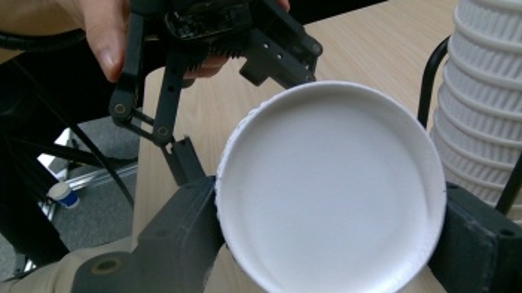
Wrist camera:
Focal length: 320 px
Please tell me the depth of the paper cup at [330, 183] as seen from the camera. Reply in plain English.
Roughly 8.3 centimeters.
Ignore everything else; how wide is the paper cup at [330, 183]? Reply in plain English.
It measures about 5.7 centimeters.
